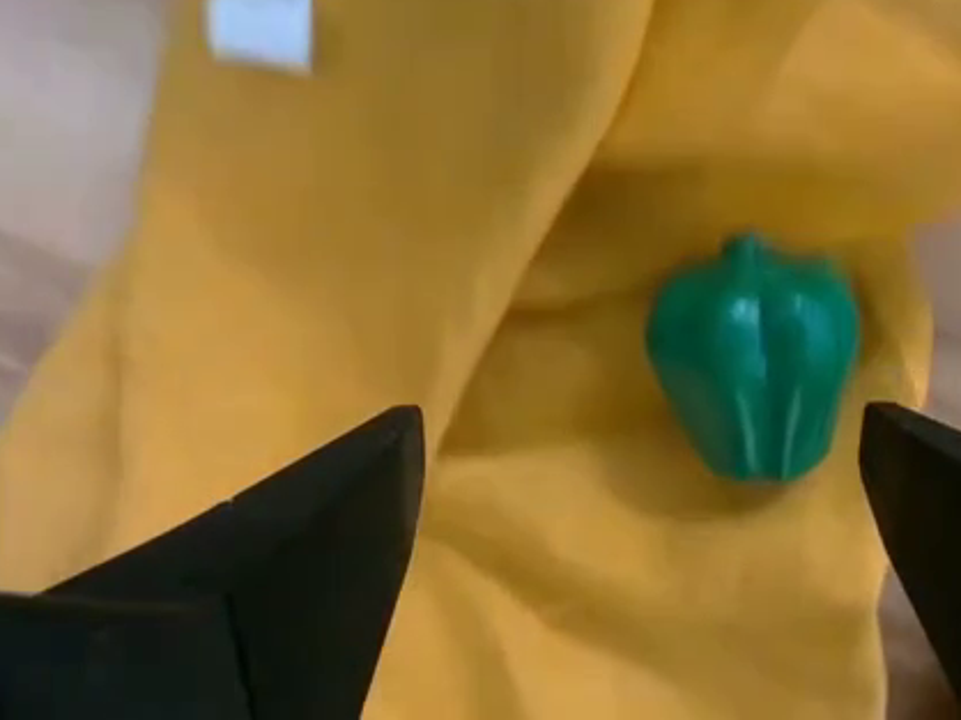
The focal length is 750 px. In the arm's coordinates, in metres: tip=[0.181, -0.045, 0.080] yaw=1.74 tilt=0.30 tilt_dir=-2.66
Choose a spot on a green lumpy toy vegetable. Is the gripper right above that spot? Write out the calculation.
Green lumpy toy vegetable: pixel (752, 320)
Going straight down, the gripper lands at: (653, 367)
Offset right in the image ≈ 0.020 m
Offset up in the image ≈ 0.013 m
Image right, in the arm's axes = (cos(yaw), sin(yaw)) = (cos(1.74), sin(1.74)) = (-0.168, 0.986)
Image up, in the arm's axes = (-sin(yaw), cos(yaw)) = (-0.986, -0.168)
Move = offset right * image right + offset up * image up = 0.020 * (-0.168, 0.986) + 0.013 * (-0.986, -0.168) = (-0.016, 0.018) m
New position = tip + move = (0.181, -0.045) + (-0.016, 0.018) = (0.165, -0.027) m
Length of the move = sqrt((-0.016)^2 + 0.018^2) = 0.024 m
Lined up (within 0.02 m)? 0.024 >= 0.02, so no
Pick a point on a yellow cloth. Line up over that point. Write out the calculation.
Yellow cloth: pixel (640, 72)
Going straight down, the gripper lands at: (653, 367)
Offset right in the image ≈ -0.004 m
Offset up in the image ≈ 0.067 m
Image right, in the arm's axes = (cos(yaw), sin(yaw)) = (cos(1.74), sin(1.74)) = (-0.168, 0.986)
Image up, in the arm's axes = (-sin(yaw), cos(yaw)) = (-0.986, -0.168)
Move = offset right * image right + offset up * image up = -0.004 * (-0.168, 0.986) + 0.067 * (-0.986, -0.168) = (-0.065, -0.015) m
New position = tip + move = (0.181, -0.045) + (-0.065, -0.015) = (0.116, -0.060) m
Length of the move = sqrt((-0.065)^2 + (-0.015)^2) = 0.067 m
Lined up before the move (within 0.02 m)? 0.067 >= 0.02, so no
